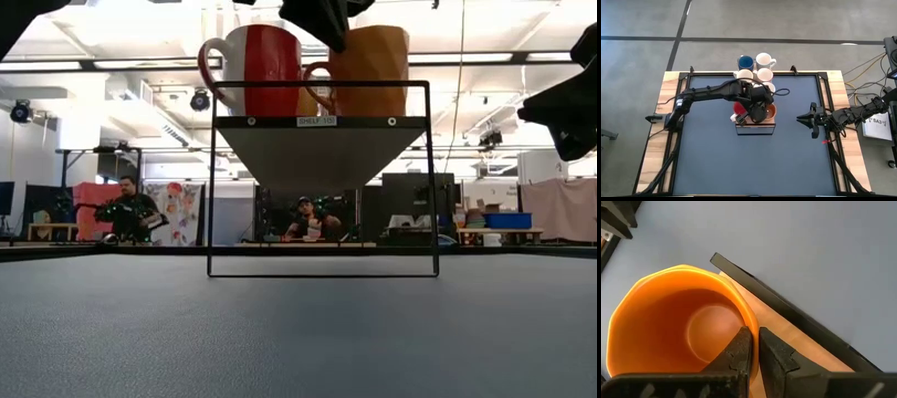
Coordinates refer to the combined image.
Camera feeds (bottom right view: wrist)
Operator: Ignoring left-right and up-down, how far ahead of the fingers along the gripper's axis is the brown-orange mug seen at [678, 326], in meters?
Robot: 0.034m.
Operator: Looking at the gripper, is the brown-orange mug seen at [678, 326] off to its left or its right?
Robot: Left.
